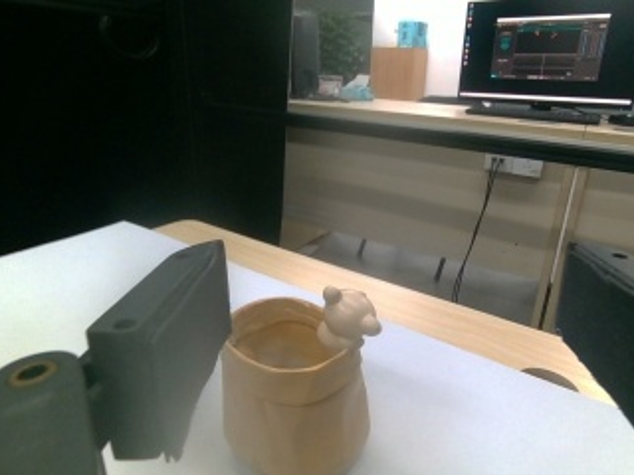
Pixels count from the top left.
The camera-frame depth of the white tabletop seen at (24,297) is 0.42 meters.
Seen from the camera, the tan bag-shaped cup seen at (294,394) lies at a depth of 0.20 meters.
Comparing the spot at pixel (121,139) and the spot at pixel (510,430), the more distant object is the spot at pixel (121,139).
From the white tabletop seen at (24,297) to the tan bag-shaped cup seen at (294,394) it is 0.34 meters.
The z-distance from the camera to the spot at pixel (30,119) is 1.25 meters.
